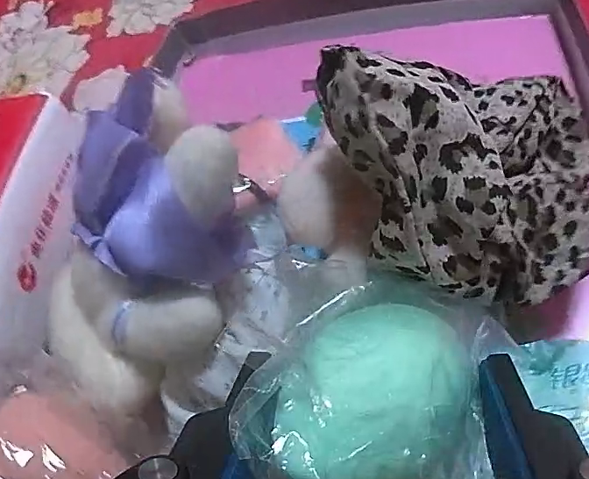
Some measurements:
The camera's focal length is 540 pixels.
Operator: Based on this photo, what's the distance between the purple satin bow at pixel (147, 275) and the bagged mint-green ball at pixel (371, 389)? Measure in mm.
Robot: Roughly 62 millimeters
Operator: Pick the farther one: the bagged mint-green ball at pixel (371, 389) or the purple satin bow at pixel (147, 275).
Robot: The purple satin bow
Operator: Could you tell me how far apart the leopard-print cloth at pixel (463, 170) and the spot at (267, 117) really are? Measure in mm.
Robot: Roughly 169 millimeters
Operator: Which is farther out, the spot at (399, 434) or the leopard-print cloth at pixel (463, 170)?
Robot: The leopard-print cloth at pixel (463, 170)
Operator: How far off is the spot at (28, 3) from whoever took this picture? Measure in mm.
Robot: Roughly 534 millimeters
